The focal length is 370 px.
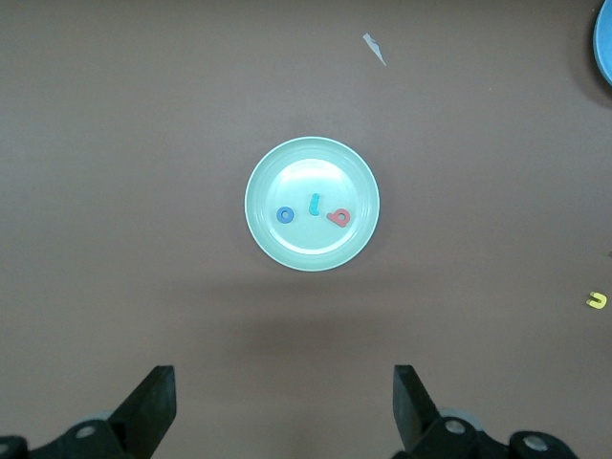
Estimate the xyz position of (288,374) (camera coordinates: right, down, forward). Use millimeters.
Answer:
(-33, 226, 595)

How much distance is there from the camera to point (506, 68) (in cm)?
55.2

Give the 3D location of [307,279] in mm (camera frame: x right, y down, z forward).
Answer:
(-2, 72, 581)

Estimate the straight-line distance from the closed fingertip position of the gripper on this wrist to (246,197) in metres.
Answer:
0.40

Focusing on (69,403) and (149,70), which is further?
(69,403)

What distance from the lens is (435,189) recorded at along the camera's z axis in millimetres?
569

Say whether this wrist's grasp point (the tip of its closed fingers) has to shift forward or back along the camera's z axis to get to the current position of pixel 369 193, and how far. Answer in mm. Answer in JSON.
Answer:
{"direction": "forward", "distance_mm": 388}

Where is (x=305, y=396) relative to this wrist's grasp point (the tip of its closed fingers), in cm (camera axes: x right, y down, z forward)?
(0.5, 20.1, 43.4)

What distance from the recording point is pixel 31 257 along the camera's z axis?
57.6cm

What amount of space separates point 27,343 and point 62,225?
0.664 ft

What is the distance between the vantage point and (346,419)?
0.60 m

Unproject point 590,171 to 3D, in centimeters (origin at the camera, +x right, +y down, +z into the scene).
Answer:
(43.5, -9.6, 56.7)

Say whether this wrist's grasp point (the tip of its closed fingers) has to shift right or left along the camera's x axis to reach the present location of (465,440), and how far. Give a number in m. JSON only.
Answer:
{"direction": "right", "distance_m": 0.052}

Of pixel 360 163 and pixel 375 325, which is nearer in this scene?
pixel 360 163

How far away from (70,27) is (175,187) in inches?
10.98

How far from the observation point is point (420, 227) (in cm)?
57.4

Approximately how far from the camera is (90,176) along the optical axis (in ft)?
1.85

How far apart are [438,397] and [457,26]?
57.7 cm

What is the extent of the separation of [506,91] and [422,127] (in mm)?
138

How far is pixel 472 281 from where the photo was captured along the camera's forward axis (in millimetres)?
582

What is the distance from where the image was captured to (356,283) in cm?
58.2

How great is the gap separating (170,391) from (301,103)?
1.595 feet

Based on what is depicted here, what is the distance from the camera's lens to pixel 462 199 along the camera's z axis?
1.871 ft

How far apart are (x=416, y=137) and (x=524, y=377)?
42.5cm
